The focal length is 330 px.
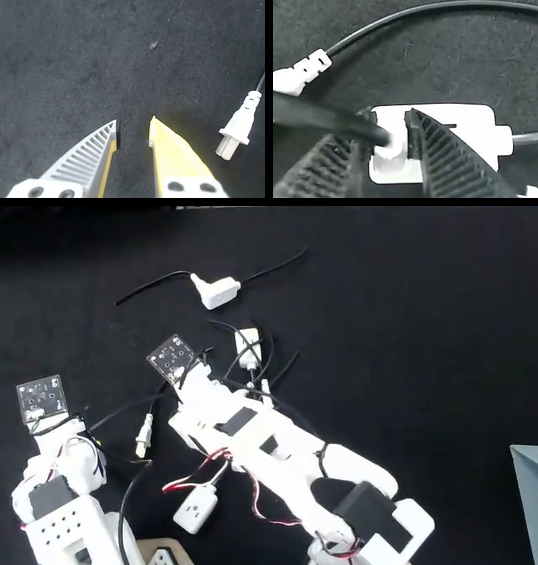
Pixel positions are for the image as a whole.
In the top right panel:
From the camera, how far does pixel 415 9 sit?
150 mm

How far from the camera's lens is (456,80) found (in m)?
0.151

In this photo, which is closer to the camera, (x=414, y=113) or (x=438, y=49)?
(x=414, y=113)

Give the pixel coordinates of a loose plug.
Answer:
(277,84)

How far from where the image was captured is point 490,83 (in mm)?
151

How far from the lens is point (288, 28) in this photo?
156 millimetres

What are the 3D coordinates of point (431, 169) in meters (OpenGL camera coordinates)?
(0.008, -0.021, -0.100)

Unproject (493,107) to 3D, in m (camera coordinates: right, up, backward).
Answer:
(0.040, -0.004, -0.150)

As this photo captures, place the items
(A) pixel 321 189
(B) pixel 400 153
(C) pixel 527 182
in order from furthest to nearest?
(C) pixel 527 182 > (B) pixel 400 153 > (A) pixel 321 189

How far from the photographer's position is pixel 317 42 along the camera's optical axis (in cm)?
15.5

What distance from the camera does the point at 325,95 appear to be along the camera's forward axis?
6.01 inches

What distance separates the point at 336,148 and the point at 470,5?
0.300 ft

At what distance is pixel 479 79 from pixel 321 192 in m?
0.089

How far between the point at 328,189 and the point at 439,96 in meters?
0.074

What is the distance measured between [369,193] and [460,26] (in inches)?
3.38

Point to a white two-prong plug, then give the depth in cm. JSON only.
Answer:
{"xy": [392, 149], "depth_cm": 11.8}

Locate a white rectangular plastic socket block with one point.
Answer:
(467, 126)

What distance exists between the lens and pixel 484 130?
13.5cm

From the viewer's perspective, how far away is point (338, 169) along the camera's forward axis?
0.098 metres

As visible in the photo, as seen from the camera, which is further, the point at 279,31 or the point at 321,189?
the point at 279,31
